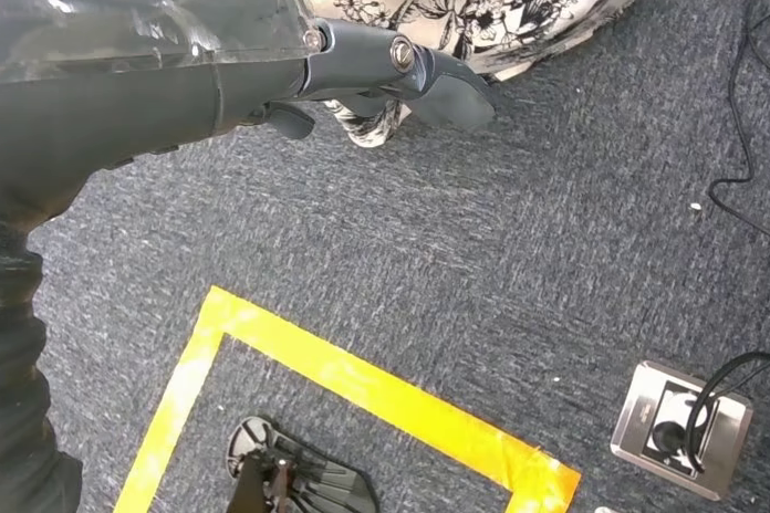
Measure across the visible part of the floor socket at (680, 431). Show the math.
Real size ≈ 11.2 cm
Edges: (664, 476), (700, 380)
Size in the image = sqrt((700 - 664)^2 + (476 - 380)^2) = 103 px
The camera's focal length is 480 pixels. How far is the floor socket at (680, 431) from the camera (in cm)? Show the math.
Distance from the camera = focal length * real size / size in the image = 480 * 11.2 / 103 = 52.2 cm
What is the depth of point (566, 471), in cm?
55.4
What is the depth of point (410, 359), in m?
0.635
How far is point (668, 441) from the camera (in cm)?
51.6
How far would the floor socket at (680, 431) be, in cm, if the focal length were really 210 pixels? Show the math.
Distance from the camera = focal length * real size / size in the image = 210 * 11.2 / 103 = 22.8 cm
